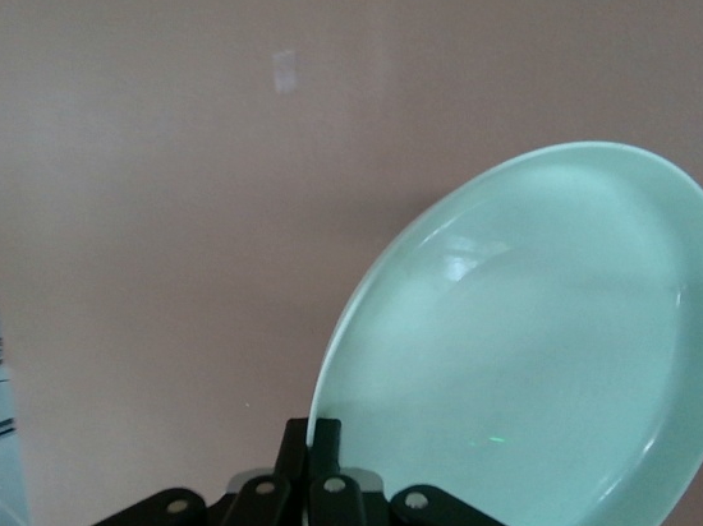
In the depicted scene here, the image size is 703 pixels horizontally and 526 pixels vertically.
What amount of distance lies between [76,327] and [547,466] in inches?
25.23

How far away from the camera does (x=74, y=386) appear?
693mm

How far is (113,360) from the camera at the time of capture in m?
0.613

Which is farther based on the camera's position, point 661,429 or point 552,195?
point 661,429

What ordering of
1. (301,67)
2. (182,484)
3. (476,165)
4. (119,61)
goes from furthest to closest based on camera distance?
1. (182,484)
2. (119,61)
3. (301,67)
4. (476,165)

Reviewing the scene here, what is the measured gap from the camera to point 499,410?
0.185 meters

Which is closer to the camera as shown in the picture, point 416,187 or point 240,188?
point 416,187

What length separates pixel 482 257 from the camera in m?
0.164

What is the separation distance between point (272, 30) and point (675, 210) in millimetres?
308

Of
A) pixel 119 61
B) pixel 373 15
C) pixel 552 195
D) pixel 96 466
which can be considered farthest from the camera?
pixel 96 466

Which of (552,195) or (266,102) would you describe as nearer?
(552,195)

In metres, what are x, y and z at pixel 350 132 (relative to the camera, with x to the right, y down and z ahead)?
(0.000, -0.093, 0.351)

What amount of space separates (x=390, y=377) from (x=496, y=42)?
214 mm

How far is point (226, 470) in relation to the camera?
0.512 m

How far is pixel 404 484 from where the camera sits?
17.6 centimetres

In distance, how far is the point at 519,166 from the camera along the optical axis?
155 mm

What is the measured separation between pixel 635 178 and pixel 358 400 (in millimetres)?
119

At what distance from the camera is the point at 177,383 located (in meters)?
0.537

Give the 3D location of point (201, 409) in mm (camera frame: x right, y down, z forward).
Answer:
(-158, 154, 519)

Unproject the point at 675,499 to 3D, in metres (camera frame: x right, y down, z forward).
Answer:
(0.129, 0.095, 0.198)

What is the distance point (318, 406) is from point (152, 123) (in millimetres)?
416

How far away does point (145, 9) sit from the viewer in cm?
45.6

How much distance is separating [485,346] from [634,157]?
0.079 meters
